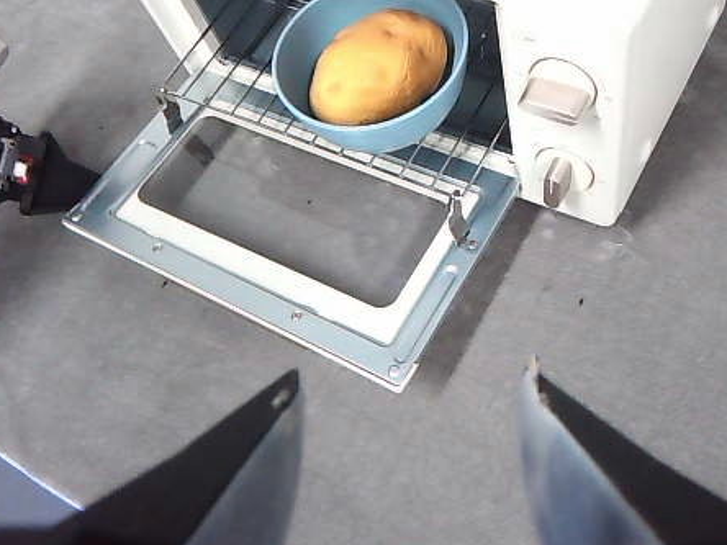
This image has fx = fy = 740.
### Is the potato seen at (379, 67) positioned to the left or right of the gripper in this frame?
left

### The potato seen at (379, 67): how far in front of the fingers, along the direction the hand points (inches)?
approx. 12.4 in

